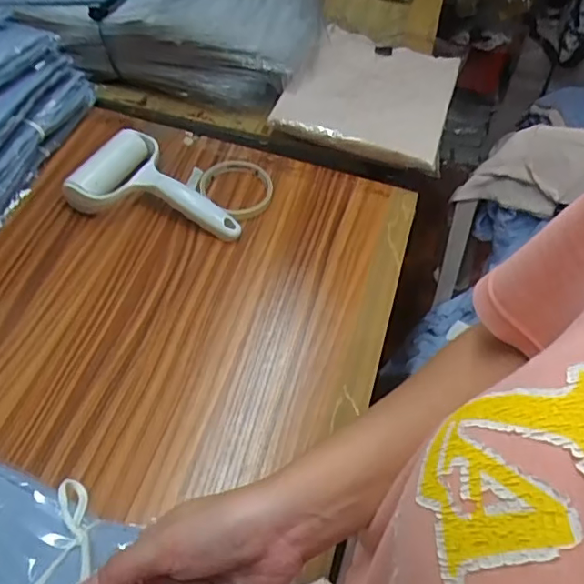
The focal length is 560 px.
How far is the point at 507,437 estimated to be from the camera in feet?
0.581

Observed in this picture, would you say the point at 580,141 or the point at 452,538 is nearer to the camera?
the point at 452,538

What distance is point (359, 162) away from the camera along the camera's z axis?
2.444 ft

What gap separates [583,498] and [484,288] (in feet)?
0.608

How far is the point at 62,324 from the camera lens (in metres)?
0.553

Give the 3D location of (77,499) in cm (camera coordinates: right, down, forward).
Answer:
(-14.5, 14.1, 38.0)

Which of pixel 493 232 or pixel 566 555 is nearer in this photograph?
pixel 566 555

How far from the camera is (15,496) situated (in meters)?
0.371

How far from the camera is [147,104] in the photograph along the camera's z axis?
2.426 feet

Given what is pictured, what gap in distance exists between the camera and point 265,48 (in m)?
0.688

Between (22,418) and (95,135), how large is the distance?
0.371 m

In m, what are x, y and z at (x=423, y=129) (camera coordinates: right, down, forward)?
(0.176, -0.218, 0.755)

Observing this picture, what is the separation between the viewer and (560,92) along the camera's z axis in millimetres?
1849

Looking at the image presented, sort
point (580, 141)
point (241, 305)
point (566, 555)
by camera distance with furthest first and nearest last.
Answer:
point (580, 141) > point (241, 305) > point (566, 555)

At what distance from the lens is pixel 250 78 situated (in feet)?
2.326

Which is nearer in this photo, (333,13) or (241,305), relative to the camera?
(241,305)

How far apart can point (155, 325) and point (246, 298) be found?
0.095m

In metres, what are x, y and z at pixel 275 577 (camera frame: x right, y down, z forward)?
(-0.009, 0.152, 0.299)

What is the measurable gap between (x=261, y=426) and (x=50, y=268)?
280 mm

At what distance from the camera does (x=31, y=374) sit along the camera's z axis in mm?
511

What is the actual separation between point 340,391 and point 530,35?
1.668 meters

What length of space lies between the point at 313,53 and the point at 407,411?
20.50 inches

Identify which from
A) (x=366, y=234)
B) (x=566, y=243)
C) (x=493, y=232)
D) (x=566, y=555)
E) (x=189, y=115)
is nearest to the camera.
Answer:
(x=566, y=555)
